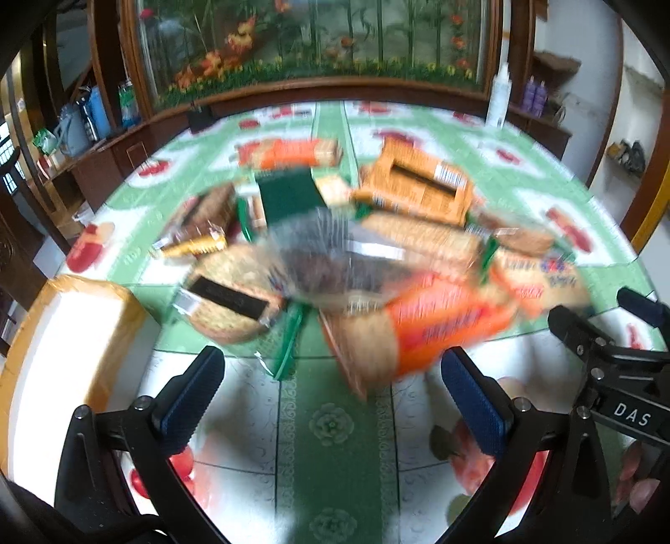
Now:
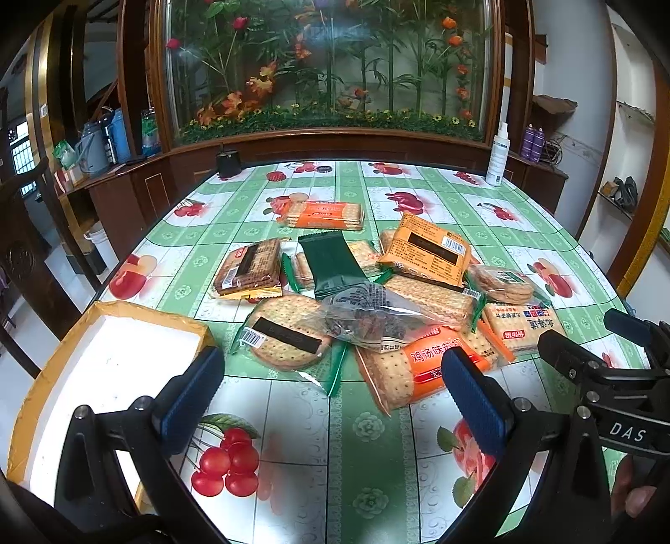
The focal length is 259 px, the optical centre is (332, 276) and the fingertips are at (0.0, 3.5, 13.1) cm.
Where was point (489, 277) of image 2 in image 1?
[498, 218]
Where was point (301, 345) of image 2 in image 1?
[242, 308]
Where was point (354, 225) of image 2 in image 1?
[328, 160]
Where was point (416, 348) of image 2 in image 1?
[401, 306]
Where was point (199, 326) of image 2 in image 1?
[123, 291]
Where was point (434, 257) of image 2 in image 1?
[425, 189]
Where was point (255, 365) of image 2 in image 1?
[195, 337]
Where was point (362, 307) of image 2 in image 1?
[314, 249]
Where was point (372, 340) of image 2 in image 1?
[330, 294]
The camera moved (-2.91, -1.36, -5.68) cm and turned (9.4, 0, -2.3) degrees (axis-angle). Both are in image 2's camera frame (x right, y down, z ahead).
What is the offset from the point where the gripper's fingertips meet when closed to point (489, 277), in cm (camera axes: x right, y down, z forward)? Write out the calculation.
Match in image 1: (498, 218)
Lens distortion: too large to triangulate
Depth by eye ≈ 23.3 cm
Right of the camera ≈ 16.4 cm
Down from the camera ≈ 0.1 cm
Offset = (right, down, depth) - fingertips = (16.4, 0.1, 23.3) - (0.0, 3.5, 13.1) = (16.4, -3.4, 10.2) cm
Between the fingers? no
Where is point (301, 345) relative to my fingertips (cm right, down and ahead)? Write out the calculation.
Match in image 1: (242, 308)
Lens distortion: small
Without the rotation = (242, 308) rotated by (-9.4, 0, 2.3) degrees = (237, 349)
Disparity in x = 237 - 301 = -64 px
Pixels from centre = 237 - 332 = -95 px
Depth = (focal length * move right - pixels from centre * move ahead) / disparity = (259 * (-2.91) - (-95) * (-5.68)) / (-64) = (-753.69 - 539.6) / (-64) = -1293.29 / (-64) = 20.2 cm
Right of the camera = (x - centre x) * depth / focal length = (301 - 332) * 20.2 / 259 = -2.4 cm
Down from the camera = (y - centre y) * depth / focal length = (345 - 276) * 20.2 / 259 = 5.4 cm
Offset = (right, down, depth) - fingertips = (-2.4, 5.4, 20.2) - (0.0, 3.5, 13.1) = (-2.4, 1.9, 7.1) cm
Between the fingers? no
